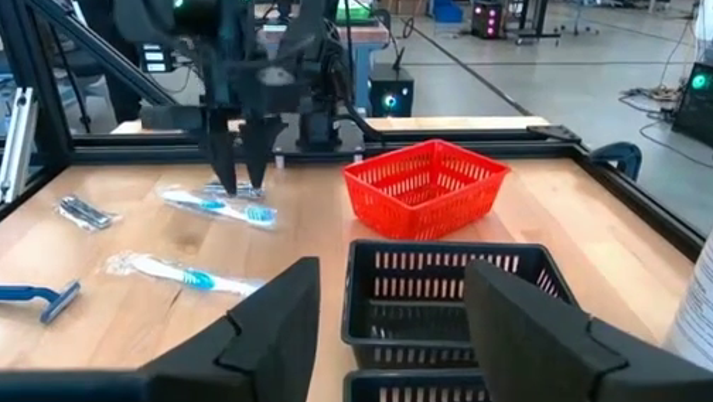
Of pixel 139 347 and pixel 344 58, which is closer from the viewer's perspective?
pixel 139 347

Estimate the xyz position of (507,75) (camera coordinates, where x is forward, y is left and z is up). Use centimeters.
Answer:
(432.0, -142.3, 118.3)

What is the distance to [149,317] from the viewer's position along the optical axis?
0.365m

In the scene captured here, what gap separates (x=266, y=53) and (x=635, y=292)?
41.0cm

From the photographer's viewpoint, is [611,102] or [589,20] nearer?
[611,102]

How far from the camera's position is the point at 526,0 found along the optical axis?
4.714 metres

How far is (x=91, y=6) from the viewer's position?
1.782 meters

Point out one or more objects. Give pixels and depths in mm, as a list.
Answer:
- wrapped blue-and-white toothbrush (218,203): 530 mm
- black bins (449,300): 380 mm

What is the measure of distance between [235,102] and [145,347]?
232 mm

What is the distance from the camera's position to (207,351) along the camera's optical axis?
62mm

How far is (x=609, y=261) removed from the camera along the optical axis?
43.8cm

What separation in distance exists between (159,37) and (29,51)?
30.7 centimetres

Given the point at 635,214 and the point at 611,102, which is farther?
the point at 611,102

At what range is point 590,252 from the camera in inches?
17.73

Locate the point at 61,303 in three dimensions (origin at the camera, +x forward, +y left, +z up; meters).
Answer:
(0.366, 0.238, -0.083)

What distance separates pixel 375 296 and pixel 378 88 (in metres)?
2.142

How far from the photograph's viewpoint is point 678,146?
9.611 feet

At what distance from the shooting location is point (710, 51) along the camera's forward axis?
10.262 feet
